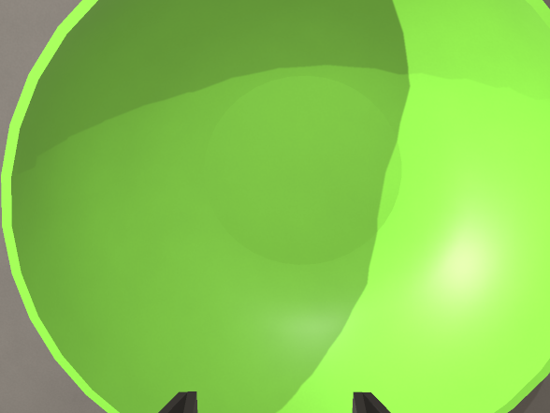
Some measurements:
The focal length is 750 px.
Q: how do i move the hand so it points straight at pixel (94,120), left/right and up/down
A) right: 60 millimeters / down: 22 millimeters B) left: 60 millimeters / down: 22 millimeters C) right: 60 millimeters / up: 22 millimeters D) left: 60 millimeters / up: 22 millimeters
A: D) left: 60 millimeters / up: 22 millimeters
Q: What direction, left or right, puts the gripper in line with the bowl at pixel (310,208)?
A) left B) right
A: B) right
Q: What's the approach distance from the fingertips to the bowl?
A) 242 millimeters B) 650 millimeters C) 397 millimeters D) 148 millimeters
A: D) 148 millimeters
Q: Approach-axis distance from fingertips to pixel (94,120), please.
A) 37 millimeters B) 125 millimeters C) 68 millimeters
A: B) 125 millimeters
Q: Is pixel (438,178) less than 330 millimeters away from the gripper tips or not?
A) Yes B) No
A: A) Yes
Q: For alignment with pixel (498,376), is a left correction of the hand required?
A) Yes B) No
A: B) No
